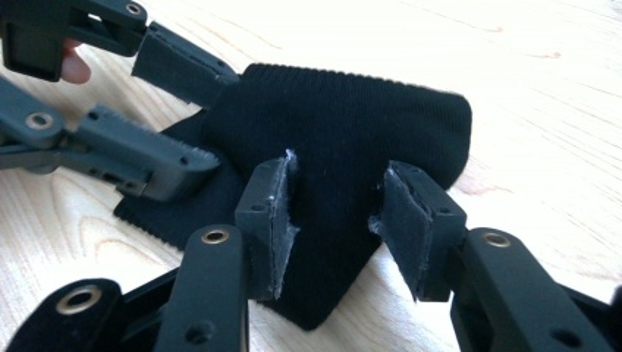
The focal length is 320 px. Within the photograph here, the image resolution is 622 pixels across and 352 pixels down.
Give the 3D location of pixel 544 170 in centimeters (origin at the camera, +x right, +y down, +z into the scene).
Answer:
(10.0, -0.2, 13.5)

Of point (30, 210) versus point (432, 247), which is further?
point (30, 210)

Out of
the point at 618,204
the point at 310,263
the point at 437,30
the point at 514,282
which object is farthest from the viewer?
the point at 437,30

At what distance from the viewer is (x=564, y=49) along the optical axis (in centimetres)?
17.2

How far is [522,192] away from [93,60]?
0.231 meters

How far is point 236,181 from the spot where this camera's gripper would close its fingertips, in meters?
0.035

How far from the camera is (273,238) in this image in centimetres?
7.3

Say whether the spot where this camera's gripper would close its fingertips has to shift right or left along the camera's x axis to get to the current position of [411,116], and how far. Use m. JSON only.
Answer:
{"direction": "right", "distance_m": 0.023}

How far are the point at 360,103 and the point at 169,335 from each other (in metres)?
0.095

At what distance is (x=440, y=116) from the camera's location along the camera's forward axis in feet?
0.327

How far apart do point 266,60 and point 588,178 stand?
161 mm

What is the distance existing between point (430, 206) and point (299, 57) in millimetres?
132

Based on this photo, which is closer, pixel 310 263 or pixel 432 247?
pixel 432 247

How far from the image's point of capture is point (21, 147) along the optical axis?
0.269 feet

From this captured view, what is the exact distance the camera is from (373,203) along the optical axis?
0.329ft

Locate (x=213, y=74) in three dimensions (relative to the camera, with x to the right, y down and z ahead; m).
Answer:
(-0.040, -0.041, 0.130)

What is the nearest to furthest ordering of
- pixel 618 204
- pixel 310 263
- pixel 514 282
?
pixel 514 282, pixel 310 263, pixel 618 204

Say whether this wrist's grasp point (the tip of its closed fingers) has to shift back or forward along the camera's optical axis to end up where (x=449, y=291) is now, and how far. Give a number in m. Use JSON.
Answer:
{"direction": "back", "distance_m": 0.037}

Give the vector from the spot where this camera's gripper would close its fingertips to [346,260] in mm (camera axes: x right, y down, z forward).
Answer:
(2, 19, -15)

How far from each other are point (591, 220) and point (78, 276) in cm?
20.0

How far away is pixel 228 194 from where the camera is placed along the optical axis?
0.359 ft

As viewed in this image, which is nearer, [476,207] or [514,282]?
[514,282]

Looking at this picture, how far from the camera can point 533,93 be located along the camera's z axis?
157 millimetres

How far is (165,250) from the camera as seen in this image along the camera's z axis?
125mm

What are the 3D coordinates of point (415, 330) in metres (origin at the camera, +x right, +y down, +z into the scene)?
(0.035, 0.052, 0.107)

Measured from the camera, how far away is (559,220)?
12.4 centimetres
